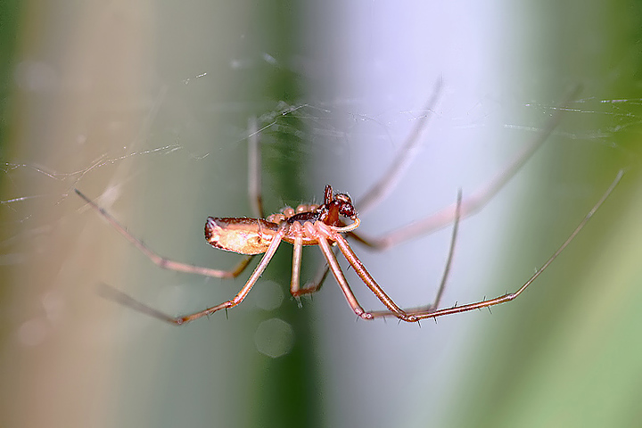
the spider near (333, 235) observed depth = 0.025 m
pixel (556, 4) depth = 0.021 m
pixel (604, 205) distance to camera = 0.020 m
